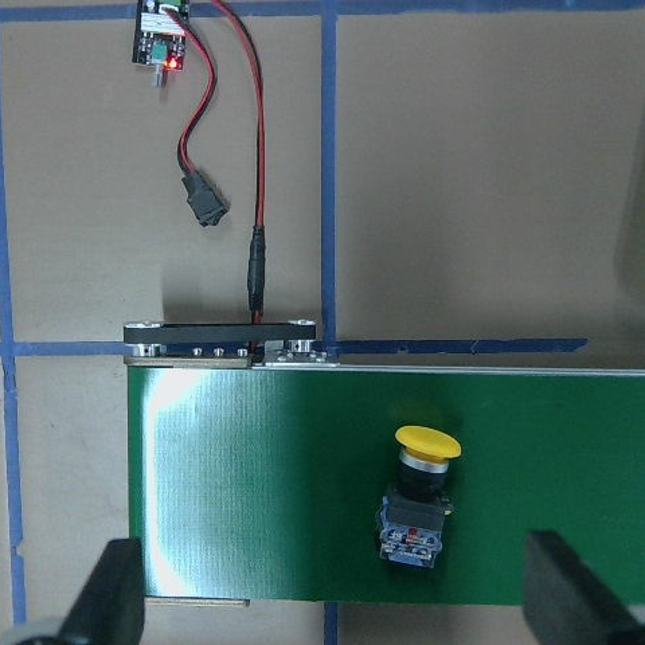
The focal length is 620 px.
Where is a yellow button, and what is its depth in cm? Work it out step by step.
Location: (426, 444)
Edge pixels: (395, 435), (459, 453)
Size in pixels = sqrt((459 - 395)^2 + (453 - 435)^2) = 66 px
True size ≈ 4.0 cm
Distance = focal length * true size / size in pixels = 620 * 4.0 / 66 = 37.6 cm
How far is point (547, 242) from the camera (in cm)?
44.3
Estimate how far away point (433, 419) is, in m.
0.384
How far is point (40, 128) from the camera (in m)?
0.447
